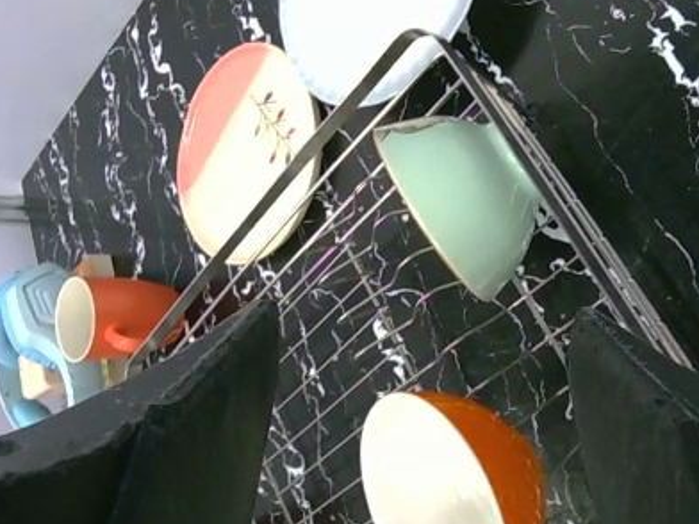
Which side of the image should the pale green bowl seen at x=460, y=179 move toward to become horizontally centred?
left

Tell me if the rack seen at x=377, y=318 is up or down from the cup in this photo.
up

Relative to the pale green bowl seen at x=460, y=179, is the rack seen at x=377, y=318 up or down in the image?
down

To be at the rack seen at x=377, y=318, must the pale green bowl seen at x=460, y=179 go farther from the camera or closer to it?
farther

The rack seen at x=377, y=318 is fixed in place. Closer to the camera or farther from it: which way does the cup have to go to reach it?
farther

